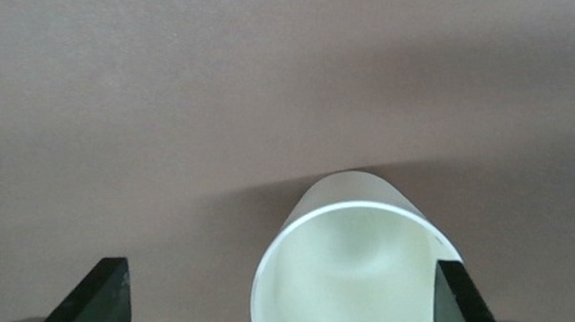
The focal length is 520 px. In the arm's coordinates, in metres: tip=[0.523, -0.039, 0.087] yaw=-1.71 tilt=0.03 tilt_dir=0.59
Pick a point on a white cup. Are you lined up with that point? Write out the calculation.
White cup: at (344, 281)
Spot straight below the gripper: (298, 207)
Error right in the picture ≈ 0.021 m
Error up in the picture ≈ -0.035 m
Picture right, in the arm's axes = (cos(yaw), sin(yaw)) = (cos(-1.71), sin(-1.71)) = (-0.139, -0.990)
Picture up, in the arm's axes = (-sin(yaw), cos(yaw)) = (0.990, -0.139)
Move = error right × picture right + error up × picture up = 0.021 × (-0.139, -0.990) + (-0.035) × (0.990, -0.139) = (-0.038, -0.016) m
New position = tip + move = (0.523, -0.039) + (-0.038, -0.016) = (0.485, -0.055) m
Distance to move = √((-0.038)² + (-0.016)²) = 0.041 m
Lined up (within 0.02 m)? 0.041 ≥ 0.02, so no
